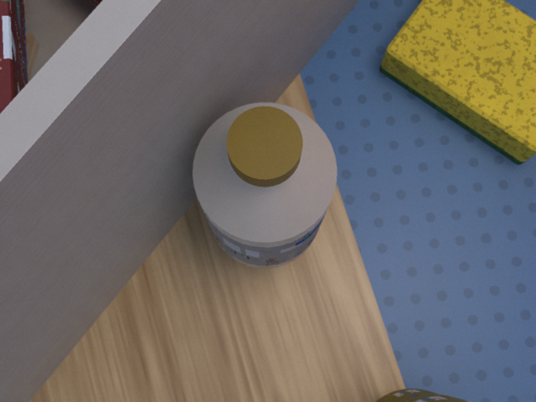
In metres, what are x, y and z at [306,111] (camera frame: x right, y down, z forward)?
(0.024, -0.055, 0.434)

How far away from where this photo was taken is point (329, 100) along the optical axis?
0.436 meters

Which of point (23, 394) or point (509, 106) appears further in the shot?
point (509, 106)

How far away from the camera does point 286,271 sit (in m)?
0.413

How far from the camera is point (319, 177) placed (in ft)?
1.008

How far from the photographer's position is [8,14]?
290 mm

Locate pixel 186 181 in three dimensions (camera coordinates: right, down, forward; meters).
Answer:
(-0.044, -0.010, 0.375)

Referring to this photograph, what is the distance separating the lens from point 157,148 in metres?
0.299

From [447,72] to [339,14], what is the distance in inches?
2.95

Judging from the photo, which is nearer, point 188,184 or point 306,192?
point 306,192

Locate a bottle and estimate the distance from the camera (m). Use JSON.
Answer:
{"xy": [265, 182], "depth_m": 0.279}

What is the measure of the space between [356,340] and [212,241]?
0.102 metres

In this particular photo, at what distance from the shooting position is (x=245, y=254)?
1.187ft

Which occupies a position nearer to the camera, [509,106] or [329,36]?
[509,106]

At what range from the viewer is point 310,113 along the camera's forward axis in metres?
0.434

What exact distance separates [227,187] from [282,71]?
0.404ft

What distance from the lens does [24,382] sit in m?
0.362

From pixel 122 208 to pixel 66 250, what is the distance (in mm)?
36
